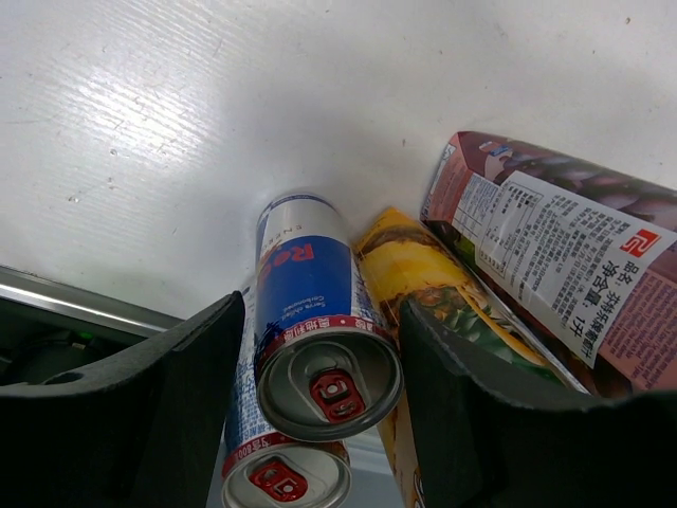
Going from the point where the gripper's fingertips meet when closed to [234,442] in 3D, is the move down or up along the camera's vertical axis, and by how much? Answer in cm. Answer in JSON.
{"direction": "down", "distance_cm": 5.4}

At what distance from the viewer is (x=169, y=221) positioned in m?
0.24

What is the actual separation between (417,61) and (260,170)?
0.344 ft

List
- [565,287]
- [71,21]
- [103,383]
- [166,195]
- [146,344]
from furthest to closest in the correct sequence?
[166,195]
[71,21]
[565,287]
[146,344]
[103,383]

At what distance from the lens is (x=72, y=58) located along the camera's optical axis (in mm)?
196

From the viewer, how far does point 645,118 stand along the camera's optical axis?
261 mm

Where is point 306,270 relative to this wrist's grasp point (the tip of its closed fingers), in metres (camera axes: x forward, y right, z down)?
(0.006, -0.006, -0.013)

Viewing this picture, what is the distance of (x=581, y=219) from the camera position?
0.476ft

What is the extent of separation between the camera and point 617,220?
13.4cm

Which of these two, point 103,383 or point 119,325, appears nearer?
point 103,383

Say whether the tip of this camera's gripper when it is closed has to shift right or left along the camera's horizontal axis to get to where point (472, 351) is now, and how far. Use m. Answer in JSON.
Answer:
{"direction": "right", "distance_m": 0.037}

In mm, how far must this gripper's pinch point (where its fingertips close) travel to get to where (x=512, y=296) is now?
84

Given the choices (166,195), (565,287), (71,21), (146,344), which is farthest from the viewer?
(166,195)

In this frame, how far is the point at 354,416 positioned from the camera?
0.444 ft

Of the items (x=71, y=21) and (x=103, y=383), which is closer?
(x=103, y=383)

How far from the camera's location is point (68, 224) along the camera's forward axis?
0.23 m

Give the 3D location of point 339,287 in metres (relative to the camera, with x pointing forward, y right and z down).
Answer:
(0.147, 0.001, 0.011)

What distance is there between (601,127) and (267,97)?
8.21 inches

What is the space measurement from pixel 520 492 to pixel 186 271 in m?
0.24

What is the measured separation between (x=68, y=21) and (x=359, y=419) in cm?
21.6

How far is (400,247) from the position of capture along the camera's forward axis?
212mm

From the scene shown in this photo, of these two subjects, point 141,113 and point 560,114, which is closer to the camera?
point 141,113

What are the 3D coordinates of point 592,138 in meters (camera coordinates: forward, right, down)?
(0.262, 0.163, -0.076)

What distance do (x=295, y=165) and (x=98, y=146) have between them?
4.10 inches

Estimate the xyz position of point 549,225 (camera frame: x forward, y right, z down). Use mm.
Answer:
(157, 81, -12)

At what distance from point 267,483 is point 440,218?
0.523 feet

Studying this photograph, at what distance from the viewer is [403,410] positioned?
152mm
